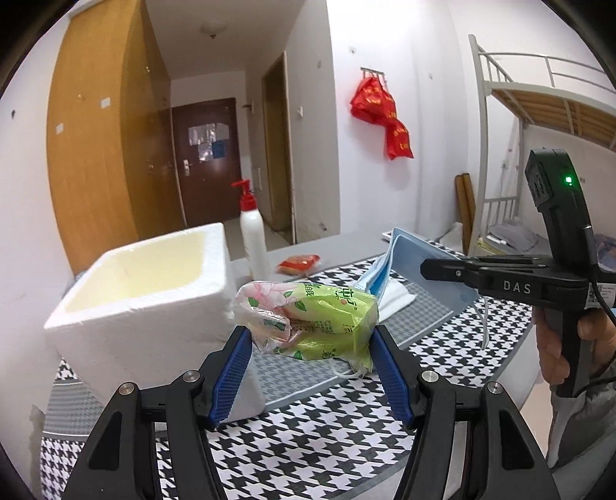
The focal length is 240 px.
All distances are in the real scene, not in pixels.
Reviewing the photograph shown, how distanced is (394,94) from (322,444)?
1869mm

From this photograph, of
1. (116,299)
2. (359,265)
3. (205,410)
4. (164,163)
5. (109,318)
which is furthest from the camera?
(164,163)

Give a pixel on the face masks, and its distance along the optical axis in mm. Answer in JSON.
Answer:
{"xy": [409, 254], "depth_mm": 201}

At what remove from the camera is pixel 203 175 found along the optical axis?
10.704 feet

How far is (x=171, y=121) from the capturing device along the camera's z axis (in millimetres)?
2656

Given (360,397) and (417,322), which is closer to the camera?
(360,397)

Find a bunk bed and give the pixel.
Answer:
(538, 99)

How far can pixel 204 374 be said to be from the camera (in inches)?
2.97

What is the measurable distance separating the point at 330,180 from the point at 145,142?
59.38 inches

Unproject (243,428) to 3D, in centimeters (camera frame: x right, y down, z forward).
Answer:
(-6.8, 16.6, 19.6)

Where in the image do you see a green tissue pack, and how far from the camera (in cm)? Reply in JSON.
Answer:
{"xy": [308, 317], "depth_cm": 10.7}

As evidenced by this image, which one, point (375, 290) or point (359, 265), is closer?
point (375, 290)

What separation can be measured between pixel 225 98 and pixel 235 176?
1.361 meters

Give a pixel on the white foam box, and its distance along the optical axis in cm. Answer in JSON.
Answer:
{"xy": [146, 284], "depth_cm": 25.8}

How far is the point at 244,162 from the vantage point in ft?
11.344

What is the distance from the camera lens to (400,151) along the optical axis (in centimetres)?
139.1

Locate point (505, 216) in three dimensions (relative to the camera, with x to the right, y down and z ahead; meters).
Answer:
(1.615, -0.426, 1.427)

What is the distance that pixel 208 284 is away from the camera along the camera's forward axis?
14.4cm

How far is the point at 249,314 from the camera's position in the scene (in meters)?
0.111

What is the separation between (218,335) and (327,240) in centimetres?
50.6

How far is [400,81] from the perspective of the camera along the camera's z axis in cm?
124.1
